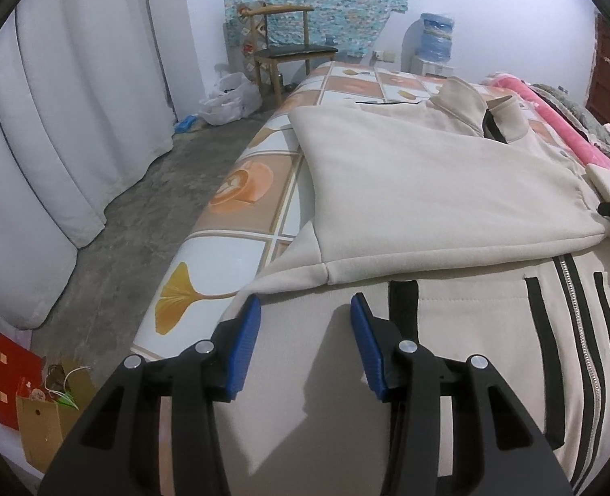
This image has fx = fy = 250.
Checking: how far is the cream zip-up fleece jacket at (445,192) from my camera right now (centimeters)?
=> Approximately 15cm
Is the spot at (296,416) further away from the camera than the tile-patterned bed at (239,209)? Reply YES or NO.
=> NO
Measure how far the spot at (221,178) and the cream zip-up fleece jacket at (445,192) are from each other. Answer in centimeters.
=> Approximately 100cm
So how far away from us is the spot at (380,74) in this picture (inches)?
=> Approximately 16in
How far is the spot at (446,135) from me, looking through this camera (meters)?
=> Approximately 0.20m
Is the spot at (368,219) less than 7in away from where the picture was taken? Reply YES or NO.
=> YES
